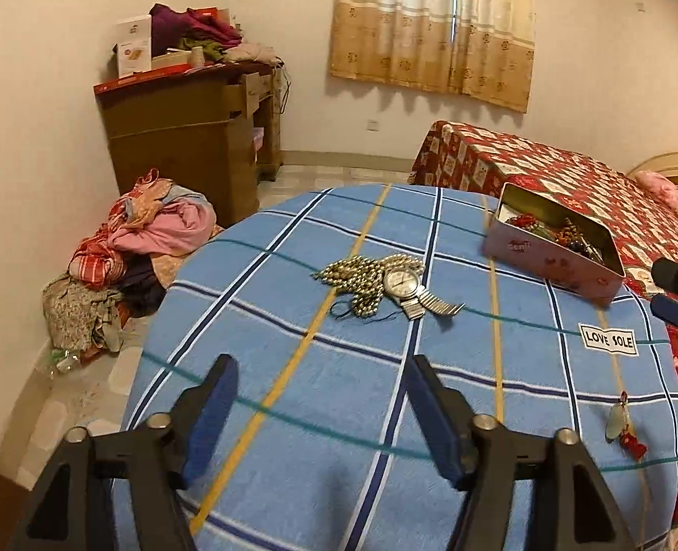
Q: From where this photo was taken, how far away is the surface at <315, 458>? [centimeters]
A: about 15.5 cm
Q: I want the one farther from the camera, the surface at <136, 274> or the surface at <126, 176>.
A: the surface at <126, 176>
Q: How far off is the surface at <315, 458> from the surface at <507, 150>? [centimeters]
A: about 111.0 cm
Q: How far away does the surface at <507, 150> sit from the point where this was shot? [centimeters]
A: about 90.4 cm
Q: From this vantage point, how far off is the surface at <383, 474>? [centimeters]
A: about 14.9 cm
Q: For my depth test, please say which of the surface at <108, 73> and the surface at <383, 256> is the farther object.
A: the surface at <108, 73>
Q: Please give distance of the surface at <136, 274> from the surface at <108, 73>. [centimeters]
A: about 88.9 cm
